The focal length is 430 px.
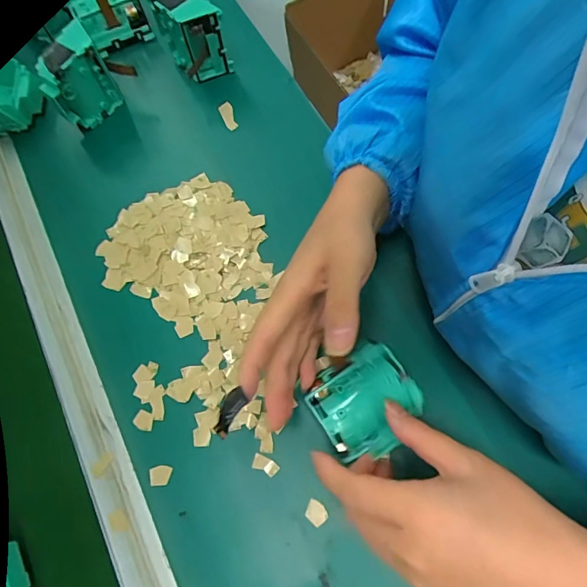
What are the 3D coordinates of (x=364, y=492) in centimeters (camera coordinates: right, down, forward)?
(4.0, 11.2, 24.4)

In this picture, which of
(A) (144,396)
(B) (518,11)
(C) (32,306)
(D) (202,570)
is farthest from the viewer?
(C) (32,306)

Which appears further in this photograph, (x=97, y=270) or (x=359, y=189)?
(x=97, y=270)

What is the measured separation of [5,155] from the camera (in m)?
0.45

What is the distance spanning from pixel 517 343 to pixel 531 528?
0.310 ft

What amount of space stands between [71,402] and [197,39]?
0.35m

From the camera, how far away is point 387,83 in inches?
13.42

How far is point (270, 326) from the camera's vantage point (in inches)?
11.43

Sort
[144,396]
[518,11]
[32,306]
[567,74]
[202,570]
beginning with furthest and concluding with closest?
[32,306] → [144,396] → [202,570] → [518,11] → [567,74]

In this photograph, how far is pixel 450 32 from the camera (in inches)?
9.89

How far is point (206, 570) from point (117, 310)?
22.4 centimetres

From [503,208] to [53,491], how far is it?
16.75 inches

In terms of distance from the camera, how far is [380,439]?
30.8 centimetres

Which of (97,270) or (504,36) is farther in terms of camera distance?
(97,270)

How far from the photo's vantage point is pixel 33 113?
0.46 m

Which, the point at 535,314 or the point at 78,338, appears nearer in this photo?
the point at 535,314

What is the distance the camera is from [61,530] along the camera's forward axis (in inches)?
14.14

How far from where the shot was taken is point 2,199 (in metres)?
0.43

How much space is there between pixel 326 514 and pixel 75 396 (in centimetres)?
22.8

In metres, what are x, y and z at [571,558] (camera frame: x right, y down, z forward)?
(0.138, 0.131, 0.214)

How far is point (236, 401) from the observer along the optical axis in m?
0.28

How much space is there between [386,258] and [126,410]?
265 mm

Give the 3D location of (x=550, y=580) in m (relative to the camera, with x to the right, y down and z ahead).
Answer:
(0.125, 0.140, 0.211)
